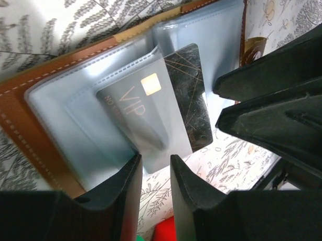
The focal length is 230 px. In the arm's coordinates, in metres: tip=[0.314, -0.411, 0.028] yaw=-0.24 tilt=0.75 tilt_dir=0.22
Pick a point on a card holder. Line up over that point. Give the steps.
Card holder: pixel (41, 136)
Spot straight below the gripper: (156, 156)
Error right in the picture ≈ -0.061 m
Error up in the picture ≈ 0.038 m
Picture right, in the arm's axes = (cos(yaw), sin(yaw)) = (cos(-0.24), sin(-0.24)) = (0.971, -0.238)
Picture up, in the arm's axes = (-sin(yaw), cos(yaw)) = (0.238, 0.971)
Move = error right × picture right + error up × picture up = -0.061 × (0.971, -0.238) + 0.038 × (0.238, 0.971) = (-0.050, 0.051) m
Goal = tip + move = (0.314, -0.411) + (-0.050, 0.051) = (0.264, -0.360) m
Distance to move = √((-0.050)² + 0.051²) = 0.071 m
Lined up before moving (within 0.02 m)? 0.071 ≥ 0.02, so no
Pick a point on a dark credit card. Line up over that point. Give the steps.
Dark credit card: pixel (153, 104)
Spot straight below the gripper: (156, 156)
Error right in the picture ≈ -0.005 m
Error up in the picture ≈ 0.040 m
Picture right, in the arm's axes = (cos(yaw), sin(yaw)) = (cos(-0.24), sin(-0.24)) = (0.971, -0.238)
Picture up, in the arm's axes = (-sin(yaw), cos(yaw)) = (0.238, 0.971)
Move = error right × picture right + error up × picture up = -0.005 × (0.971, -0.238) + 0.040 × (0.238, 0.971) = (0.005, 0.040) m
Goal = tip + move = (0.314, -0.411) + (0.005, 0.040) = (0.319, -0.371) m
Distance to move = √(0.005² + 0.040²) = 0.040 m
Lined up before moving (within 0.02 m)? 0.040 ≥ 0.02, so no
